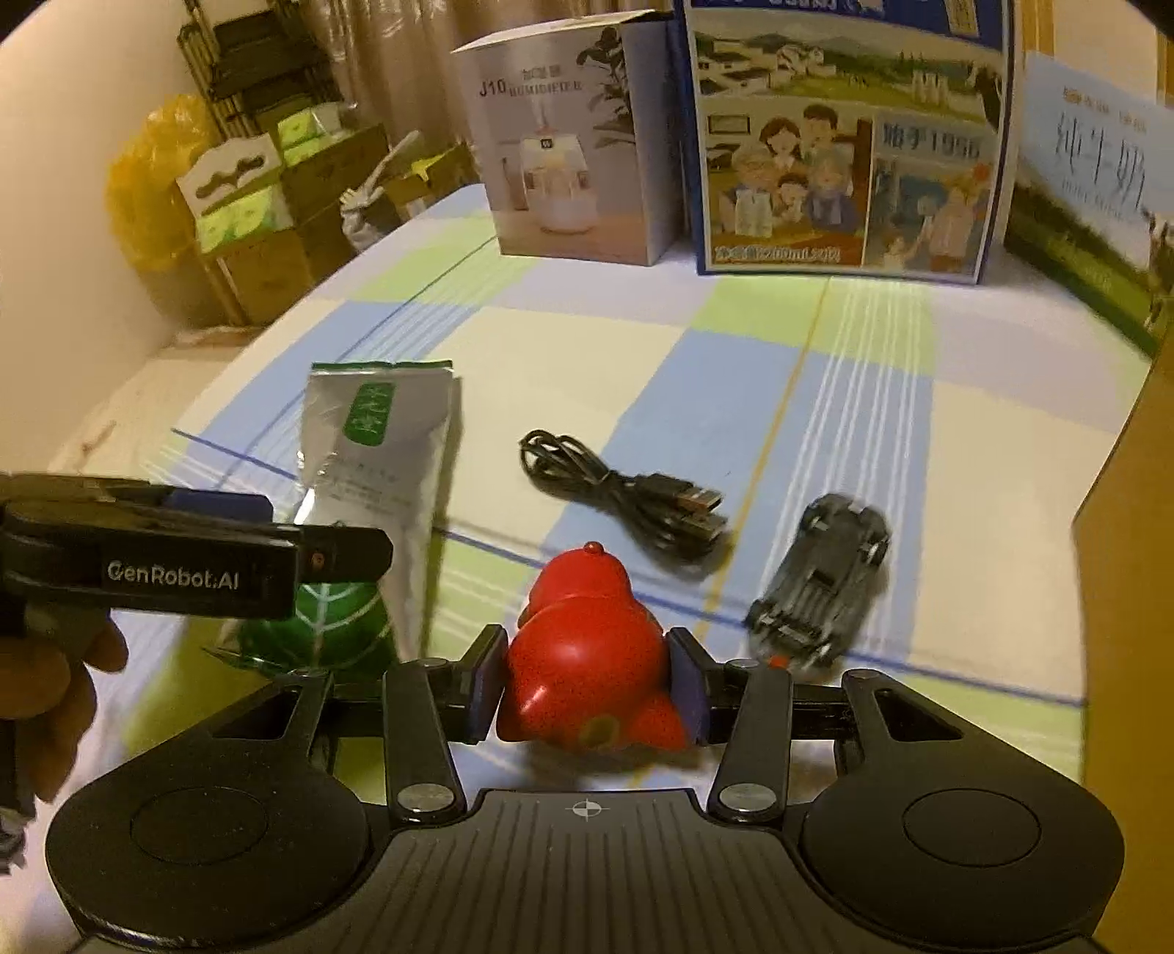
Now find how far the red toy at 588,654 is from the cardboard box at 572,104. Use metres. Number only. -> 0.333
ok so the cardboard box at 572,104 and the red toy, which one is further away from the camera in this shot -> cardboard box
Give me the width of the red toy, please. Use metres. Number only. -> 0.037
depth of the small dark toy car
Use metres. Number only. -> 0.162
